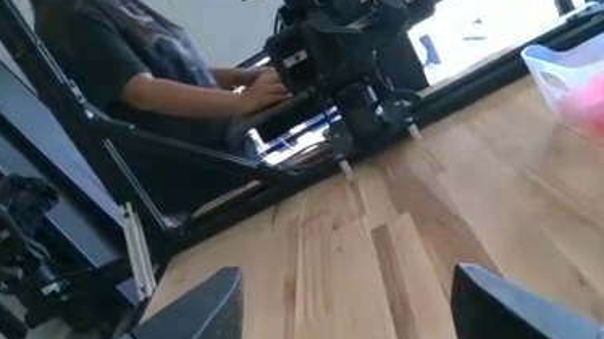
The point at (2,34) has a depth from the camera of 69.6 centimeters.
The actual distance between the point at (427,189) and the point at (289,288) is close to 18.5 centimeters.
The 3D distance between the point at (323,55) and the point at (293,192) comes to 27.0 centimeters.
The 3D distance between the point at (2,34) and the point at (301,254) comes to 49.1 centimeters.
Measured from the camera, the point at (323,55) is 58.1 centimeters away.
